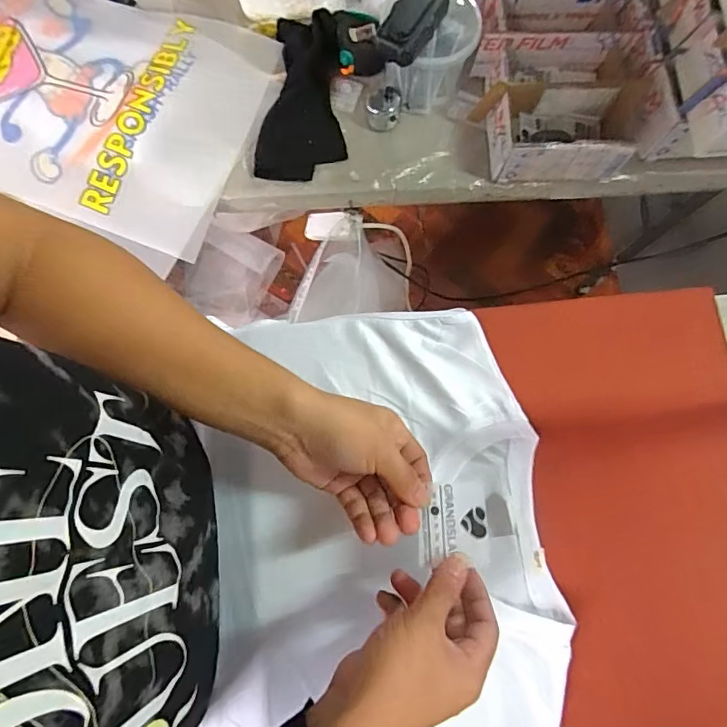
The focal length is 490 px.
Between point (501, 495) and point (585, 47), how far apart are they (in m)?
0.577

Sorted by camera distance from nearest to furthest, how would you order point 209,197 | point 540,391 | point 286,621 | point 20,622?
point 20,622
point 286,621
point 540,391
point 209,197

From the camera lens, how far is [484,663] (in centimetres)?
32.3

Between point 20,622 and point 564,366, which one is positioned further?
point 564,366

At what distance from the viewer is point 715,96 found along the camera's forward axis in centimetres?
52.4

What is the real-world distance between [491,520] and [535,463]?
0.067 metres

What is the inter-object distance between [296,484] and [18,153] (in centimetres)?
55.0

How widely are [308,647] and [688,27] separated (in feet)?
2.485

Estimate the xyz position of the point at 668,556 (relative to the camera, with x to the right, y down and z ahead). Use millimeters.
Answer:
(263, 167, 415)

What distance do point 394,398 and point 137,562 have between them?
243mm

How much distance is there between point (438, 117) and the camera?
0.660 meters

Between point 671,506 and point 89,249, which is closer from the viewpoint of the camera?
point 89,249

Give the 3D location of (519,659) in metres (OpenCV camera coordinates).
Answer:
(0.126, 0.238, 0.389)

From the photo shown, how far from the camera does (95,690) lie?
0.218 meters

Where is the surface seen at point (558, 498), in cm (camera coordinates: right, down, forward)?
(17.4, 12.1, 43.1)

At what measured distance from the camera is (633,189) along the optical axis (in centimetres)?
67.7

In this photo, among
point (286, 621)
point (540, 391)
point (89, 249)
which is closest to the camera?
point (89, 249)

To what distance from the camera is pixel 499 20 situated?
24.82 inches

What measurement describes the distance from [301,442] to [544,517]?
0.234 meters

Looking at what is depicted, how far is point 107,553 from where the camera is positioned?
25.8 centimetres

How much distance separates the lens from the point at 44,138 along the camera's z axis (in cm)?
61.0

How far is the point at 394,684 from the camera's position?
28.7cm

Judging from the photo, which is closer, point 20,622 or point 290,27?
point 20,622
